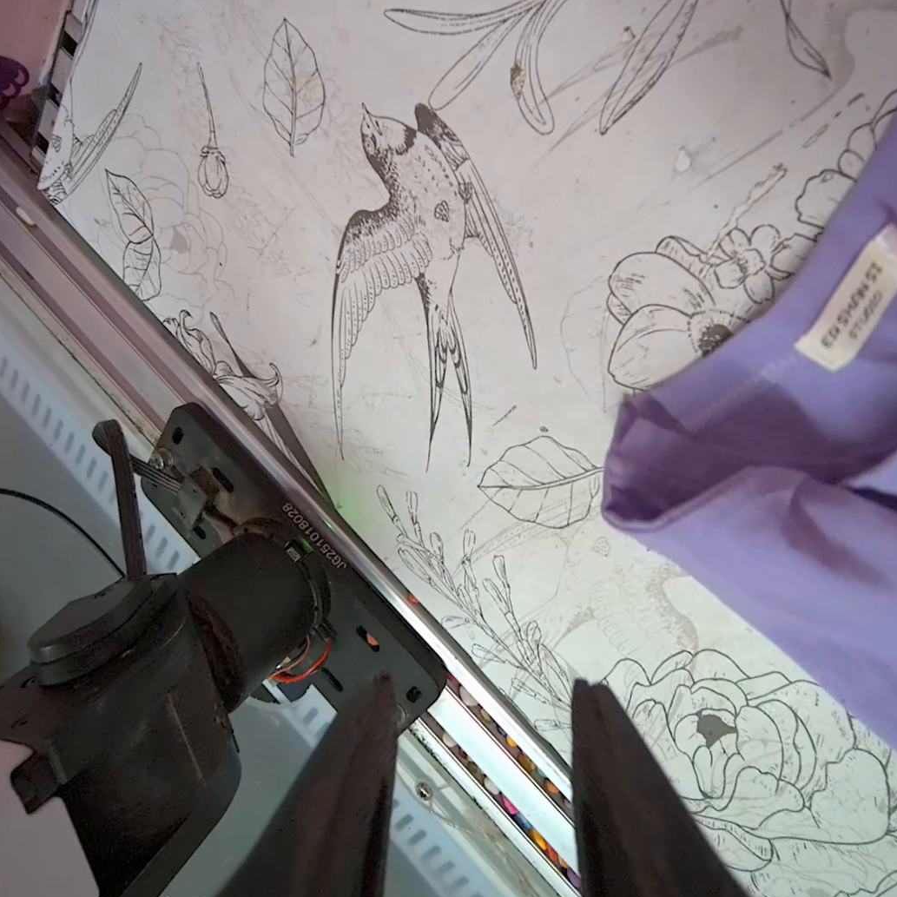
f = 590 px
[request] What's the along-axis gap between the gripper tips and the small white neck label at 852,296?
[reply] Roughly 12.2 cm.
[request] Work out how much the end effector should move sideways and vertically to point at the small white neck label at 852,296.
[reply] Right 12.2 cm and up 2.5 cm.
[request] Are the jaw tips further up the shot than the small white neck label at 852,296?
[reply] No.
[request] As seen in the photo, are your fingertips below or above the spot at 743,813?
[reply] Above.
